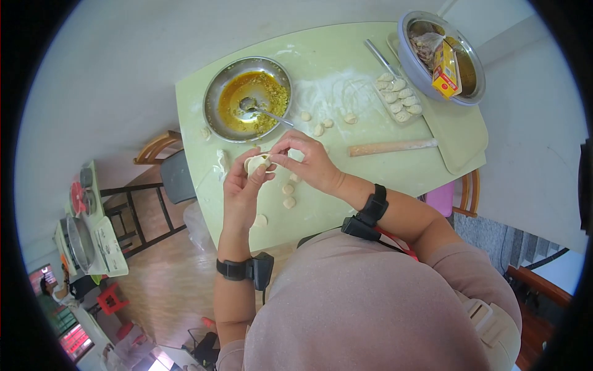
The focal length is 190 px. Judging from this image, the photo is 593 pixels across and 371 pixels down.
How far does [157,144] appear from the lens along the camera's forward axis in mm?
736

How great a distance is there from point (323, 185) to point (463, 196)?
1063 mm

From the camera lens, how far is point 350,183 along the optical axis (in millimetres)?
306

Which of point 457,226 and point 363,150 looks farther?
point 457,226

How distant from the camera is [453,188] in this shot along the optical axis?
92.9cm

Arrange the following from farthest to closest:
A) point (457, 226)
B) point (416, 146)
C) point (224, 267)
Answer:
point (457, 226)
point (416, 146)
point (224, 267)

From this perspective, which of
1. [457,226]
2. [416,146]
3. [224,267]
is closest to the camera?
[224,267]

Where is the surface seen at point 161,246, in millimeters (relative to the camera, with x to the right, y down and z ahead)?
(-1167, 493, 1178)

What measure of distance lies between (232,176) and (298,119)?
0.257 m

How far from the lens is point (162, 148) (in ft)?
2.535

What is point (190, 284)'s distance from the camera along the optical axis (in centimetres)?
121.8

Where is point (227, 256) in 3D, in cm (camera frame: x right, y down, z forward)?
(-12.8, 11.6, 28.5)

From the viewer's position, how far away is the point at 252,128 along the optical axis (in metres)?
0.474

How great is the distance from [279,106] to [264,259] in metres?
0.358

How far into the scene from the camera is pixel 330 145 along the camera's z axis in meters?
0.477

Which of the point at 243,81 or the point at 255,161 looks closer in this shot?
the point at 255,161

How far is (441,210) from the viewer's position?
904 mm

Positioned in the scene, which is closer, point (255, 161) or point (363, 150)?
point (255, 161)

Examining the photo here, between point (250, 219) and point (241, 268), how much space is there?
88 millimetres

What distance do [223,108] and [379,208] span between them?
0.467 meters

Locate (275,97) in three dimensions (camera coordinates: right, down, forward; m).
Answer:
(-0.075, -0.236, 0.463)

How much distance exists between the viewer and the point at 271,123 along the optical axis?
440 millimetres

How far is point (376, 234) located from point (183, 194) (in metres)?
1.020
